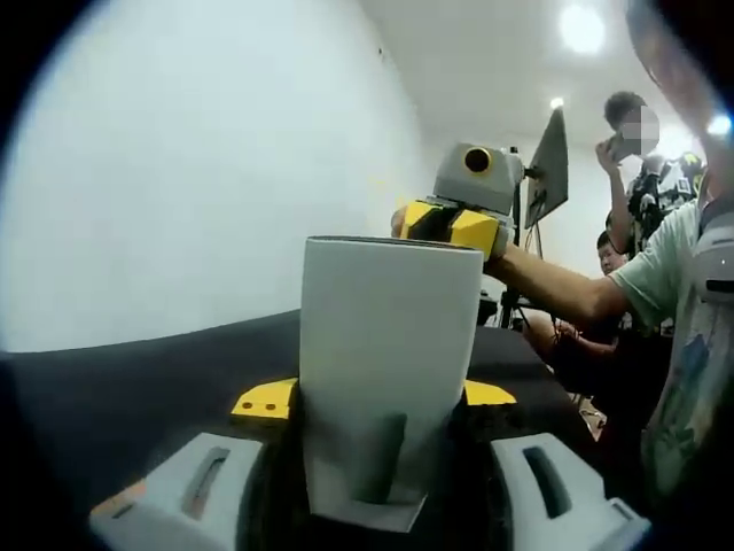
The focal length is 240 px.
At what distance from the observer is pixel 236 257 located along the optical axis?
516 millimetres

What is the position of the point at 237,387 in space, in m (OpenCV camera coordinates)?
(-0.171, 0.144, 0.256)

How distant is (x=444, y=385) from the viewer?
83 mm

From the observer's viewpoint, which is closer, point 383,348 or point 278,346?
point 383,348

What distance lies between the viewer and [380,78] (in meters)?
1.147

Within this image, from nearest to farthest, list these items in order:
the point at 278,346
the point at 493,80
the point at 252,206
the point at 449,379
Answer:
the point at 449,379, the point at 278,346, the point at 252,206, the point at 493,80

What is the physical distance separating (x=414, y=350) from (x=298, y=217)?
705mm

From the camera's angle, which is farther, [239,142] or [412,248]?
[239,142]

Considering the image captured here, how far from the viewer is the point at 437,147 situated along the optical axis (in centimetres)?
230.0

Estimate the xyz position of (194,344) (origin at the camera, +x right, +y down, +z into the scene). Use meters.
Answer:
(-0.324, 0.127, 0.348)

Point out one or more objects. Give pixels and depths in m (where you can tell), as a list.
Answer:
- white wall [207,172]: 0.401 m
- dark tabletop [138,390]
- stand [530,172]: 0.772 m
- tall white cup [390,346]: 0.086 m

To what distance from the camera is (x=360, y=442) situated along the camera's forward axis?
8.4 cm

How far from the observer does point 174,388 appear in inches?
8.06

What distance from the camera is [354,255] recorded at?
0.088m

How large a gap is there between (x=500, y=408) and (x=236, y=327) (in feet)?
1.804

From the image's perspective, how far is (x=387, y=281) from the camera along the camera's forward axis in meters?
0.086

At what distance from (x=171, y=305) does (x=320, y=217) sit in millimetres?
573

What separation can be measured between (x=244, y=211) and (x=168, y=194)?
211mm
